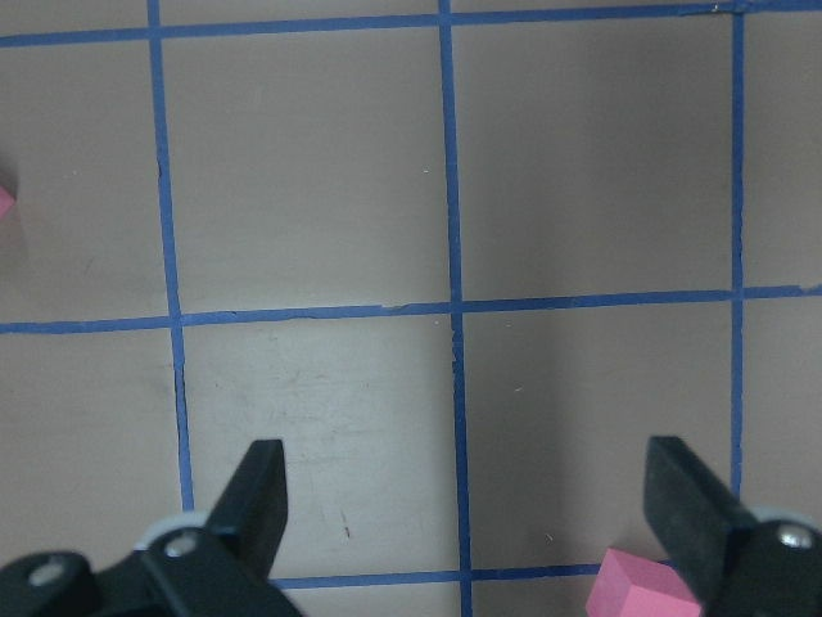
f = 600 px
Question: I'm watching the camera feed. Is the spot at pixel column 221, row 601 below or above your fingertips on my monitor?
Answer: below

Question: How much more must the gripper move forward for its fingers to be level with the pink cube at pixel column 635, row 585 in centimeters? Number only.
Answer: 26.8

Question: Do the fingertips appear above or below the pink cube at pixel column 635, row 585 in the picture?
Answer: above

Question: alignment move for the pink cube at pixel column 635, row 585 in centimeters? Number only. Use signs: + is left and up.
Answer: (-14.9, -23.7)

